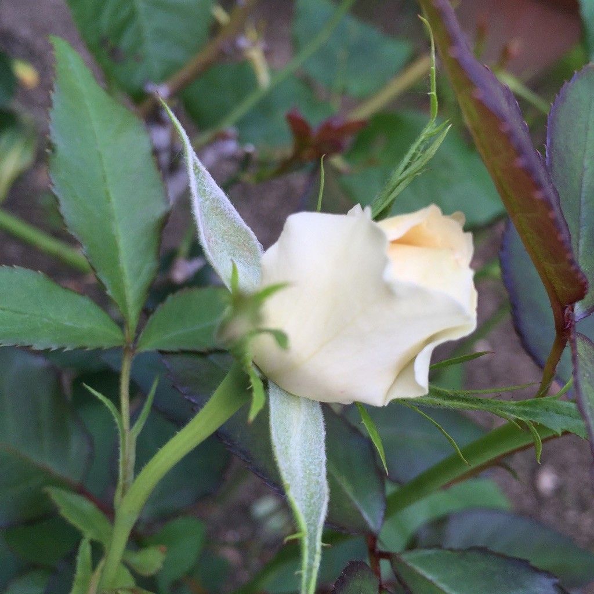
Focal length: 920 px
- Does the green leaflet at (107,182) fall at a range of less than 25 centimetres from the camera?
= yes
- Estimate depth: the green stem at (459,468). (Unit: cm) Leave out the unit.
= 15.8
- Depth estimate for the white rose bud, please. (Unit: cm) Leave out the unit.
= 12.3
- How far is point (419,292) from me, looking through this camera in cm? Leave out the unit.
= 11.9
